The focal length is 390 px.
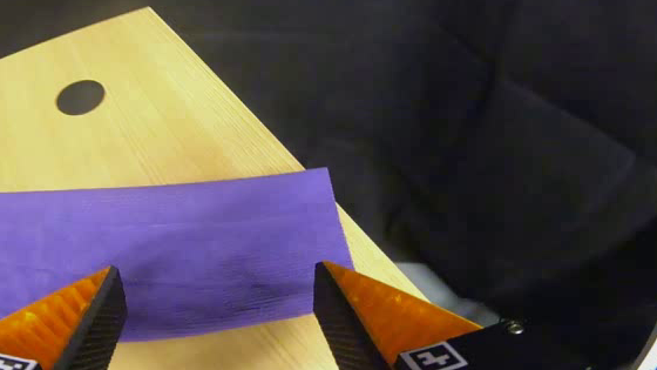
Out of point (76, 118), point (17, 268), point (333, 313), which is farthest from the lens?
point (76, 118)

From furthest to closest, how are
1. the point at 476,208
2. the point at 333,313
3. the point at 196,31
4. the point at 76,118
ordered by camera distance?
the point at 476,208 → the point at 196,31 → the point at 76,118 → the point at 333,313

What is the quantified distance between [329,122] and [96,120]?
586mm

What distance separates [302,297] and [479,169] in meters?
0.528

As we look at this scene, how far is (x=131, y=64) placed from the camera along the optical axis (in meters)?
0.344

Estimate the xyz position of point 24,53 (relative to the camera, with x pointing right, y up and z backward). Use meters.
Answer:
(-0.368, 0.176, -0.324)

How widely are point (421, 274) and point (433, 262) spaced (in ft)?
0.265

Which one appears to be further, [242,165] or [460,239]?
[460,239]

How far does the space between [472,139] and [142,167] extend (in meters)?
0.554

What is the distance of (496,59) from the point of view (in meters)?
0.511

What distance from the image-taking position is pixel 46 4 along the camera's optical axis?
305 mm

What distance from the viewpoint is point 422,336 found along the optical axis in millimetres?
100

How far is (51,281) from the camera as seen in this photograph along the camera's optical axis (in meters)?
0.201

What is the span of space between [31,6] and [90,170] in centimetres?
27.1

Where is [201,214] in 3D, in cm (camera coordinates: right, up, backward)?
(-8.9, -2.5, -25.8)

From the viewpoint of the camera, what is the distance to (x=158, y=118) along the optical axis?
1.012 feet

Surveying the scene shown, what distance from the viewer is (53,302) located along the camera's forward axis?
9.6 centimetres

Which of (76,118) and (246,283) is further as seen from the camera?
(76,118)

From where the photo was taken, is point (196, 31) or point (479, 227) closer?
point (196, 31)

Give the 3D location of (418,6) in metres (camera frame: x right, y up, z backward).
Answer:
(0.172, 0.320, -0.560)

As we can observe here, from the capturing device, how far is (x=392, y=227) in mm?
1016

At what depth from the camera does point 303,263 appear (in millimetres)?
250

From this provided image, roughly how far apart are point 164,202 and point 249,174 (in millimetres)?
72
